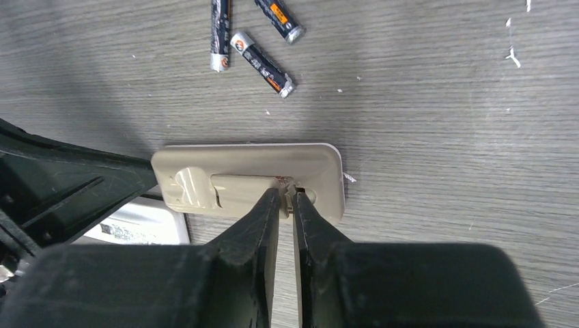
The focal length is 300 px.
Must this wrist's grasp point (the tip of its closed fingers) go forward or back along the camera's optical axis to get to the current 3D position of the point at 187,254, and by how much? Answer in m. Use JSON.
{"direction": "back", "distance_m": 0.116}

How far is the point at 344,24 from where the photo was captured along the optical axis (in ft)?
0.472

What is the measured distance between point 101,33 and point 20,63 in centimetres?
9.4

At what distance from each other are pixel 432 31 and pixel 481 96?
1.50 inches

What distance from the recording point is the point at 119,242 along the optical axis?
0.248 m

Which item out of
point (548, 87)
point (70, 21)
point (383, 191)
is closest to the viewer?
point (548, 87)

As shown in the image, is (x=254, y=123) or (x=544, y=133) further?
(x=254, y=123)

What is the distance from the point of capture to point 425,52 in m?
0.137

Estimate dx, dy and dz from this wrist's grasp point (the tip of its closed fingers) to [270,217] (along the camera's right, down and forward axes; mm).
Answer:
(-4, 2, -45)

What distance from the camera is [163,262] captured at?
33 mm

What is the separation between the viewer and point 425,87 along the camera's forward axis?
143 mm

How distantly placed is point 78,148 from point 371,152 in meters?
0.185

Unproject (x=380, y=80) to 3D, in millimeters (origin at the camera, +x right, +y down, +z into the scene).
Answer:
(45, -42, 149)

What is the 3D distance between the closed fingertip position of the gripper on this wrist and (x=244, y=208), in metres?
0.043

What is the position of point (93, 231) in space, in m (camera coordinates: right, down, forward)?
(-0.173, 0.059, 0.257)

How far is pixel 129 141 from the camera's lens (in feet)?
0.739

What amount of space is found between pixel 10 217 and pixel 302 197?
158 mm

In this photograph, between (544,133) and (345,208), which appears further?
(345,208)

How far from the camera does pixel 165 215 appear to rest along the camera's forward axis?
0.724 feet

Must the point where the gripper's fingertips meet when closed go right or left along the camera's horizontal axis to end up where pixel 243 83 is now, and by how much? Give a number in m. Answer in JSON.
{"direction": "left", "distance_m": 0.025}

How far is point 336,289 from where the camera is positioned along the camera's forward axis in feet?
0.122

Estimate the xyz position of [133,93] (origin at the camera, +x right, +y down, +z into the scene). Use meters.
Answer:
(-0.110, -0.050, 0.205)

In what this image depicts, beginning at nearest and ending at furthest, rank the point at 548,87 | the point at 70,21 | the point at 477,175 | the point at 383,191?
1. the point at 548,87
2. the point at 477,175
3. the point at 383,191
4. the point at 70,21

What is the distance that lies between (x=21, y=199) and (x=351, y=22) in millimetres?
205

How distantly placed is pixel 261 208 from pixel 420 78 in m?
0.098

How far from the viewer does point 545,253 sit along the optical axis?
0.512 ft

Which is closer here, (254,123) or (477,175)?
(477,175)
